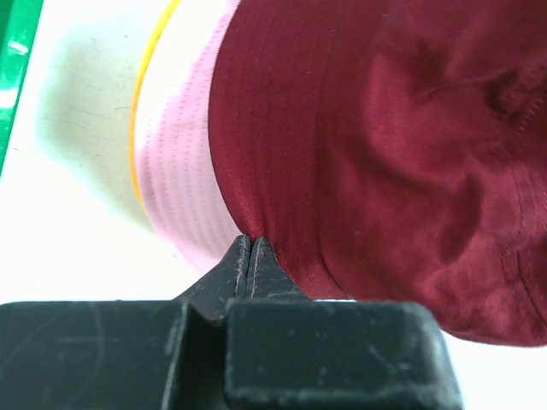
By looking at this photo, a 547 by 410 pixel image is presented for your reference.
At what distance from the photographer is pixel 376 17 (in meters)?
0.134

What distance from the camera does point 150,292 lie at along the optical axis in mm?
311

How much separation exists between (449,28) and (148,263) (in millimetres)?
278

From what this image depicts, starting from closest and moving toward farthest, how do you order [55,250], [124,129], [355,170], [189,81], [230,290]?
[230,290] < [355,170] < [189,81] < [55,250] < [124,129]

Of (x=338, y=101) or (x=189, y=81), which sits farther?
(x=189, y=81)

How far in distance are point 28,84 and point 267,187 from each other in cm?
18.7

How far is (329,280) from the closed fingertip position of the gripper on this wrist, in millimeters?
37

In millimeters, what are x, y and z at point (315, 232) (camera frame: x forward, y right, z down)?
(145, 21, 11)

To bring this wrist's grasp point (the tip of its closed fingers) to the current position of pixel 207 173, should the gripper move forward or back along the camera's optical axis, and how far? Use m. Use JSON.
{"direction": "forward", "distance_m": 0.020}

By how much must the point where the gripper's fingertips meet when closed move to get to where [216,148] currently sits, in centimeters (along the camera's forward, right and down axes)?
(0.3, -1.7, -4.4)

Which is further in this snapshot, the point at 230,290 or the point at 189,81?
the point at 189,81

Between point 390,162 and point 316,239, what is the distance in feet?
0.144

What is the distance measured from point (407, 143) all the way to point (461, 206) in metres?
0.033

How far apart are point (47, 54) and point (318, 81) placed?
0.193m

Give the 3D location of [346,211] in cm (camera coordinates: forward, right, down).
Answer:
(14.0, 3.3, 0.1)

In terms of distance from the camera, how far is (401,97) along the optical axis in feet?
0.441

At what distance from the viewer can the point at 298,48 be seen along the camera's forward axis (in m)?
0.145

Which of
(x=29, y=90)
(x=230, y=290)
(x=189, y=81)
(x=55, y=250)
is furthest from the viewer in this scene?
(x=55, y=250)

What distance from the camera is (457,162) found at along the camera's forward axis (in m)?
0.133

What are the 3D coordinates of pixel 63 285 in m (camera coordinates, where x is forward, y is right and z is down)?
(0.254, -0.155, 0.059)

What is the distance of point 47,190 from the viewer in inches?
9.28

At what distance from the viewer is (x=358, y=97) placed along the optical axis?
13.5 cm

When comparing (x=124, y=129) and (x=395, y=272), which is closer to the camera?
(x=395, y=272)

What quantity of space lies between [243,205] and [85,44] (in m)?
0.190

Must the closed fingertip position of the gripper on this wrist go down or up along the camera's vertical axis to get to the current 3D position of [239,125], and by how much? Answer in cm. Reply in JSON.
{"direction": "up", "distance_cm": 5.4}

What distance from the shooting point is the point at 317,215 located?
0.144 m

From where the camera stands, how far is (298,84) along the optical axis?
14.5 cm
